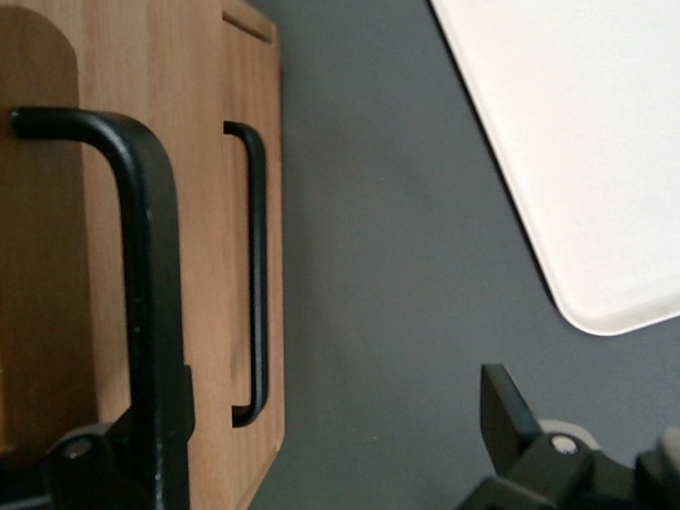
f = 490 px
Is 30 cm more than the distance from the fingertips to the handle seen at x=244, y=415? yes
